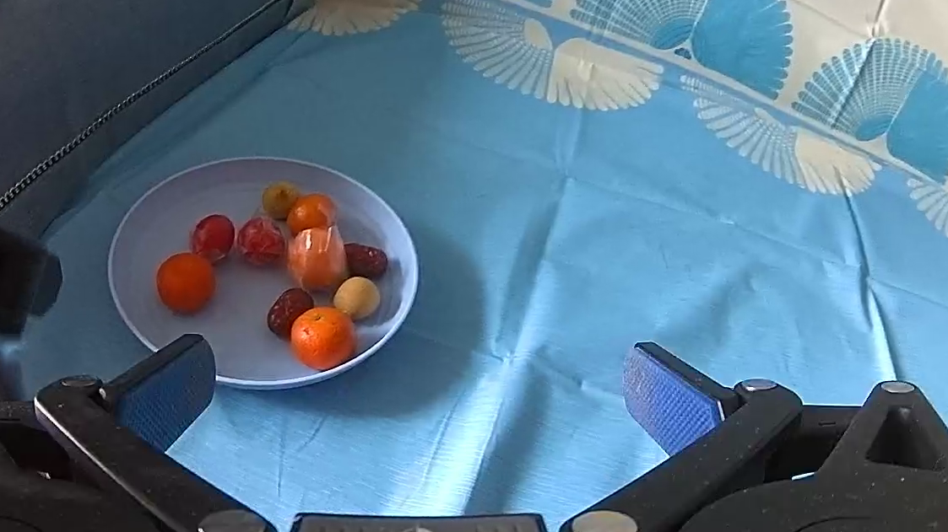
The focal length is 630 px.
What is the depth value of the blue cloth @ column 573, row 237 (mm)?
About 489 millimetres
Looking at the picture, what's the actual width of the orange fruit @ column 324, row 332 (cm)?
About 3.7 centimetres
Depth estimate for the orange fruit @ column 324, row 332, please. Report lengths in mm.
About 346 millimetres
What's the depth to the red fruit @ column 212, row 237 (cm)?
About 39.7 centimetres
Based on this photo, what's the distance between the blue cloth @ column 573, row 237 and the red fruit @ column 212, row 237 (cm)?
About 27.3 centimetres
